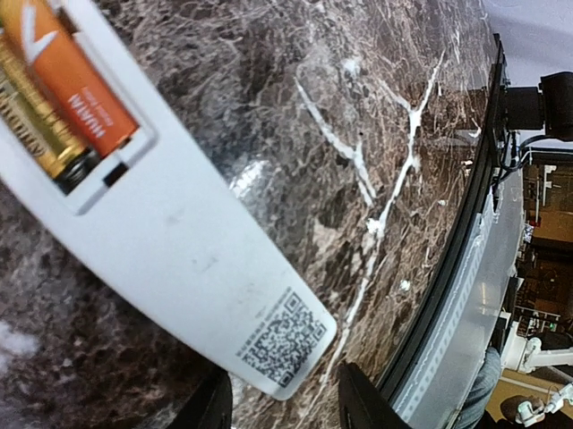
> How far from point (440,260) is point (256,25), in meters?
about 0.217 m
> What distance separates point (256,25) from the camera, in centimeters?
about 9.3 cm
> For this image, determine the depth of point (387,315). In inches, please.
about 6.8 in
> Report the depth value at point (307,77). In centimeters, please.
about 11.1 cm
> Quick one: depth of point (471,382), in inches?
about 19.1 in
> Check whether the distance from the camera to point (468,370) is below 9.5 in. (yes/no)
no
